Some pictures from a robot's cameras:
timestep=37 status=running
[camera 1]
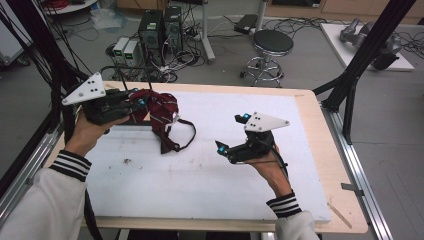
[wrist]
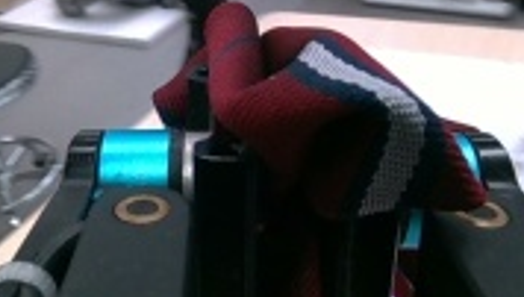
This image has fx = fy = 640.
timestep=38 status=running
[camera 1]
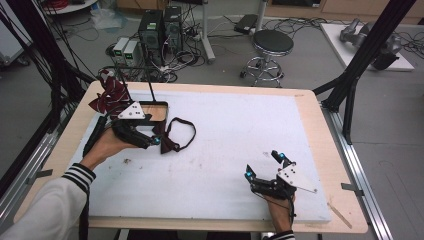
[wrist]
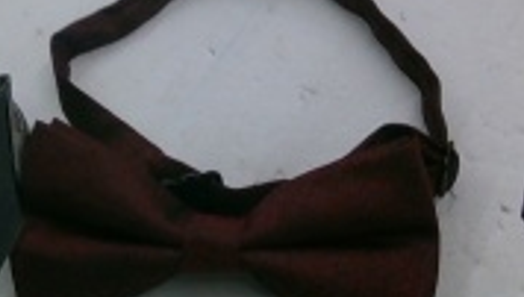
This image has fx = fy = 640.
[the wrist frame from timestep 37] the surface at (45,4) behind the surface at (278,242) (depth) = 2.66 metres.
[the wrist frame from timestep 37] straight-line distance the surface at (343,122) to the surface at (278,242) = 0.02 metres.
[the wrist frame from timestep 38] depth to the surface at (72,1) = 0.25 metres.
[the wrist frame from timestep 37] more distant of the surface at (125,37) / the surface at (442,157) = The surface at (125,37).
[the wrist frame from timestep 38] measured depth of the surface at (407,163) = 0.17 metres.
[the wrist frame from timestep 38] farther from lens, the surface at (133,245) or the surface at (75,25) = The surface at (75,25).
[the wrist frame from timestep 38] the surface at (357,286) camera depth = 0.18 metres.
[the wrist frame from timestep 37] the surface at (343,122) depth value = 0.08 metres.
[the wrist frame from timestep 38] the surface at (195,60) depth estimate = 0.23 metres.
